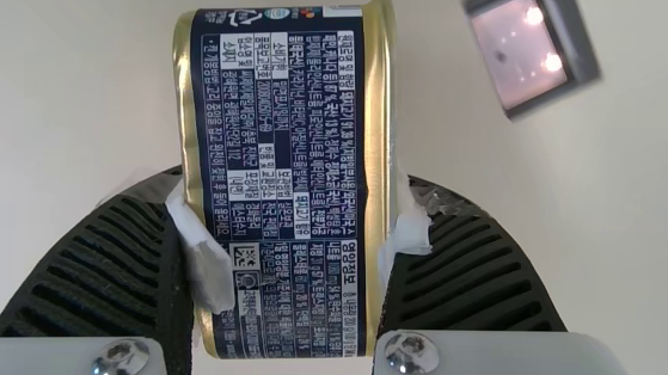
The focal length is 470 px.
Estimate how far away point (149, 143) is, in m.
0.21
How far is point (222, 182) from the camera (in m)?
0.10
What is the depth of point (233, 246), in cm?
10.5
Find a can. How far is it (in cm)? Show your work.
Position in the image: (286, 98)
Edge pixels: (280, 7), (310, 356)
Size in the image = √((310 - 280)² + (356 - 7)²) = 350 px
Actual size ≈ 8.0 cm
Depth = focal length · actual size / size in the image = 470 · 8.0 / 350 = 10.7 cm
